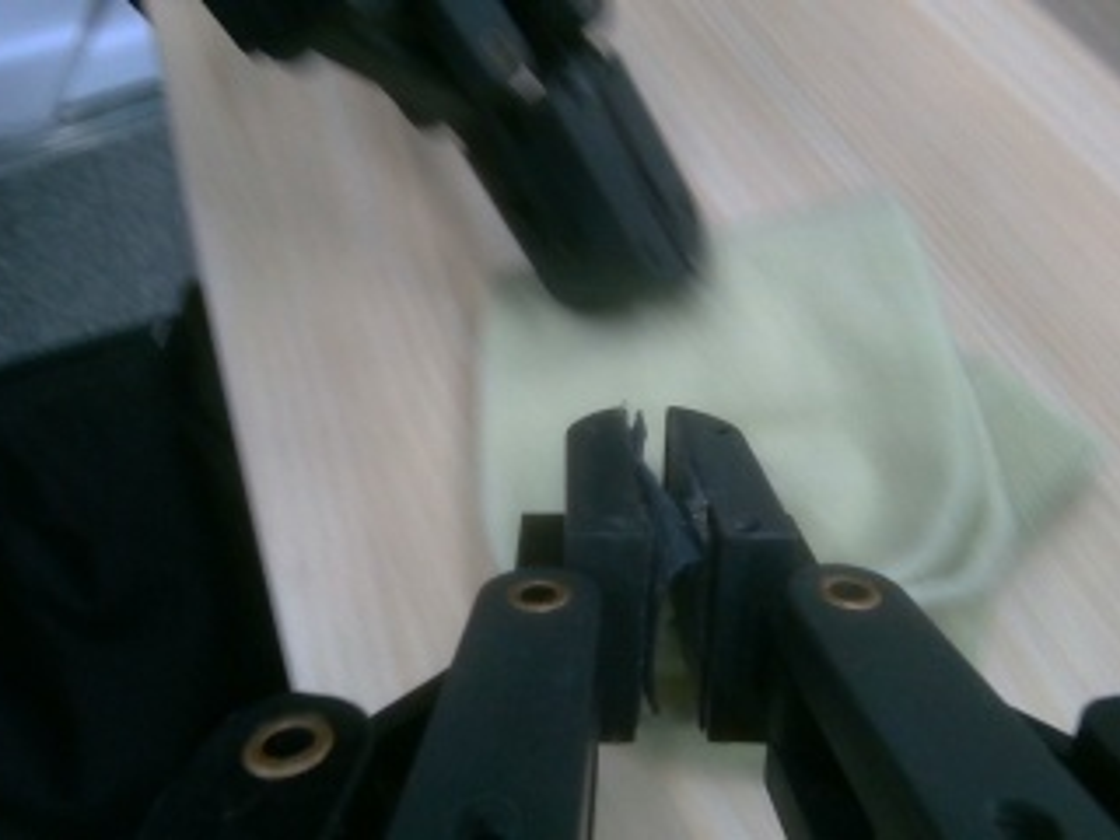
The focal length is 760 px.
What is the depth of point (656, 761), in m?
0.12
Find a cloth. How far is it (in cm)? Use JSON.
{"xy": [925, 463], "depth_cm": 13.8}
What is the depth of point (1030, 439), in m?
0.14
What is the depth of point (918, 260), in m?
0.16
